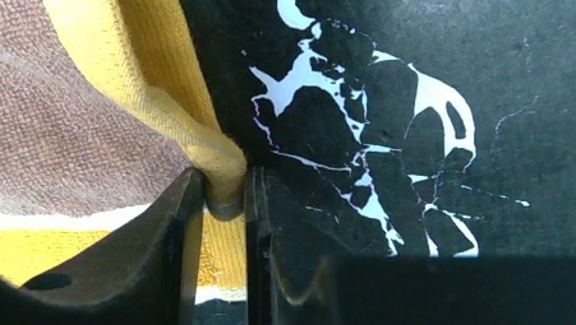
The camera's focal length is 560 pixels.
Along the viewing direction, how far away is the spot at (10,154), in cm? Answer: approx. 14.3 cm
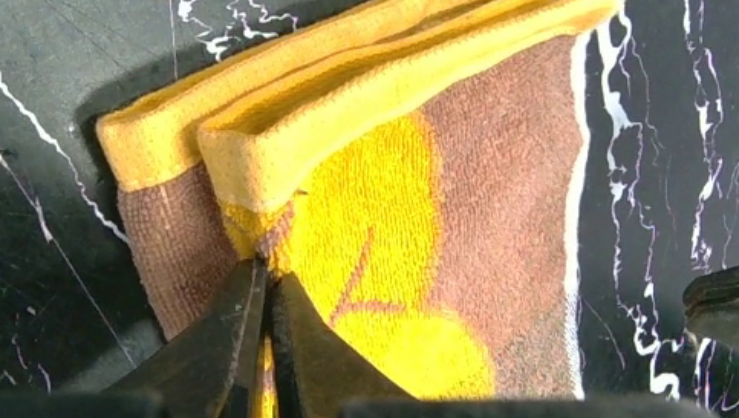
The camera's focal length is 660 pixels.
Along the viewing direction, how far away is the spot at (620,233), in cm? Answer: approx. 29.1 cm
